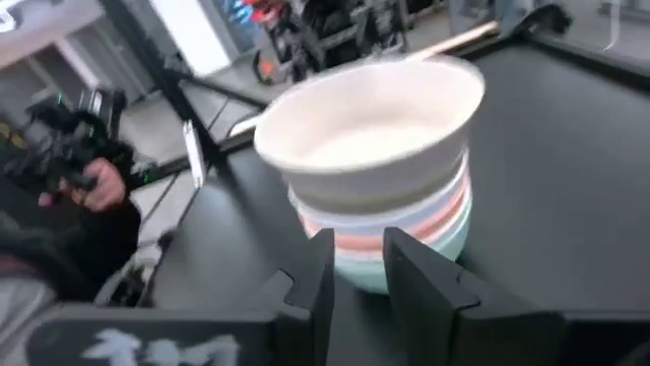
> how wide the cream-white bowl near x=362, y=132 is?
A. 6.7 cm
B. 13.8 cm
B
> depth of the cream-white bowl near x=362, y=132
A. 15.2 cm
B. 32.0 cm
B
